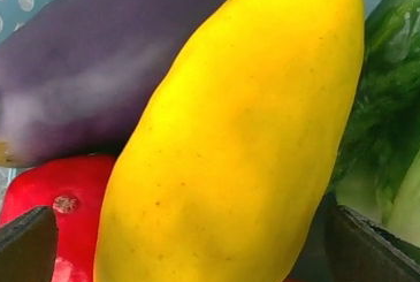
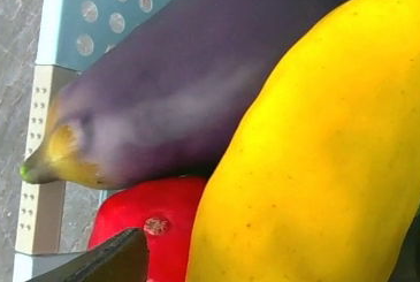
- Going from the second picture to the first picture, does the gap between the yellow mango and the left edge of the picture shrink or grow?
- Shrink.
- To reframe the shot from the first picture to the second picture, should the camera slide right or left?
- Left.
